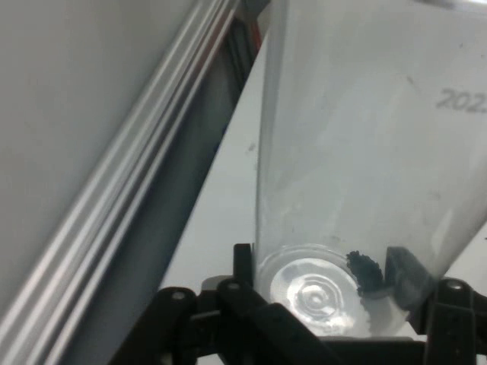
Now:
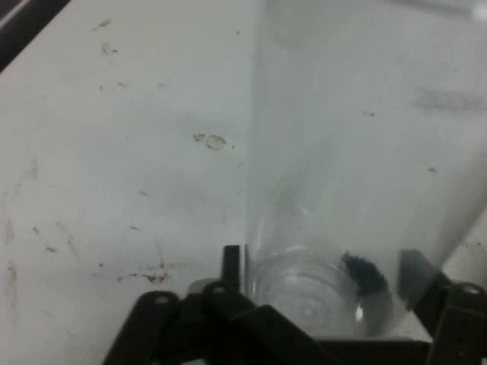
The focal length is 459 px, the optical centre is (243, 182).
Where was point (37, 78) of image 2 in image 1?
[222, 196]
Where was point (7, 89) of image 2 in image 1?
[207, 206]
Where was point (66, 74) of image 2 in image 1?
[238, 191]
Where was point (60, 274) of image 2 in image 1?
hidden
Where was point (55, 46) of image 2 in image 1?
[226, 169]
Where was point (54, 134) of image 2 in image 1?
[242, 236]
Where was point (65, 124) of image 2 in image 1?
[246, 227]
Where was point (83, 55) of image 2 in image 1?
[245, 174]
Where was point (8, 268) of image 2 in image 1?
hidden
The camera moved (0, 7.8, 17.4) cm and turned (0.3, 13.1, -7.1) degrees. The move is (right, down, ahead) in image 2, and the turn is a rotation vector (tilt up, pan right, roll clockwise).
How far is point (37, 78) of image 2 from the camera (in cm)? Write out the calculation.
Match in image 1: (222, 196)
Lens distortion: small
Corrected for the turn = (222, 196) rotated by (-0.3, -13.1, 7.1) degrees = (112, 189)
Disparity in y = 189 − 78 = 111 px
Pixels from centre = 189 − 182 = 7 px
Depth = (focal length × move down − pixels from centre × move ahead) ÷ disparity = (459 × 7.8 − 7 × 17.4) ÷ 111 = (3580.2 − 121.8) ÷ 111 = 3458.4 ÷ 111 = 31.2 cm
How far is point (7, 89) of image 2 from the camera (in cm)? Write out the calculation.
Match in image 1: (207, 206)
Lens distortion: small
Corrected for the turn = (207, 206) rotated by (-0.3, -13.1, 7.1) degrees = (95, 198)
Disparity in y = 198 − 89 = 109 px
Pixels from centre = 198 − 182 = 16 px
Depth = (focal length × move down − pixels from centre × move ahead) ÷ disparity = (459 × 7.8 − 16 × 17.4) ÷ 109 = (3580.2 − 278.4) ÷ 109 = 3301.8 ÷ 109 = 30.3 cm
